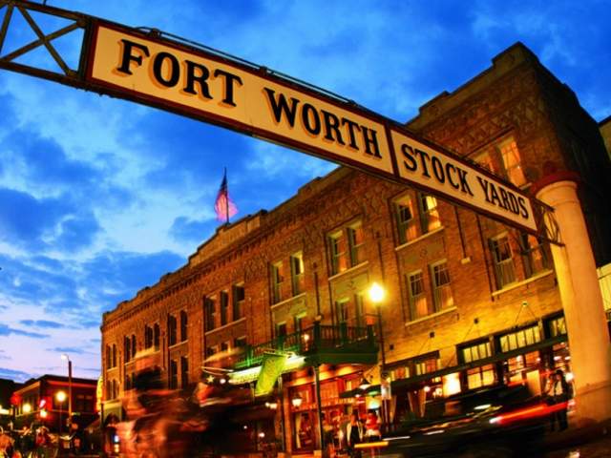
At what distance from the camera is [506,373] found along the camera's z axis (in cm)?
2022

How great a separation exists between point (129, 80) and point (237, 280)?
29.5m

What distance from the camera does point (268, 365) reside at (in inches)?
1023

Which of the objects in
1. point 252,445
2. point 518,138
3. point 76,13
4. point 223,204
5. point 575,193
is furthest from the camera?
point 223,204

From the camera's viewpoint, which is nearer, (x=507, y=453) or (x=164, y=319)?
(x=507, y=453)

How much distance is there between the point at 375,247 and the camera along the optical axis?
85.6ft

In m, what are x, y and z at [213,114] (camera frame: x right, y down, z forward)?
(-0.89, -1.10, 5.92)

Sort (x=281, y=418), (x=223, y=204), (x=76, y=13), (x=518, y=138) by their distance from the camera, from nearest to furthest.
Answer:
(x=76, y=13) < (x=518, y=138) < (x=281, y=418) < (x=223, y=204)

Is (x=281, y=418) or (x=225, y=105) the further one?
(x=281, y=418)

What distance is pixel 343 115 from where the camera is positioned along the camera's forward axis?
728cm

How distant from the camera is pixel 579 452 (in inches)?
362

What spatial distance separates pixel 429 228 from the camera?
24.3 metres

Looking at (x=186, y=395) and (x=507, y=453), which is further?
(x=507, y=453)

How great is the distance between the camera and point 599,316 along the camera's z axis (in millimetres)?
12336

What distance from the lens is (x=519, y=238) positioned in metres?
20.9

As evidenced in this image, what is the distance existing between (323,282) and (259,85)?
22.4 meters

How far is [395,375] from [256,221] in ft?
42.5

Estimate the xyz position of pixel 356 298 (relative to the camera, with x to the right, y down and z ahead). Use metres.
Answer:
(2.24, 3.04, 26.84)

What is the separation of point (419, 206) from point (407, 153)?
17.0 metres

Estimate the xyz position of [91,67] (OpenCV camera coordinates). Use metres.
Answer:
(-1.82, -1.37, 5.20)

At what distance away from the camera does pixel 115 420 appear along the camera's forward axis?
44312 millimetres

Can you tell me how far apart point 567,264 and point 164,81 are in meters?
9.96

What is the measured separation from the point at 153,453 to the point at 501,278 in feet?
56.3
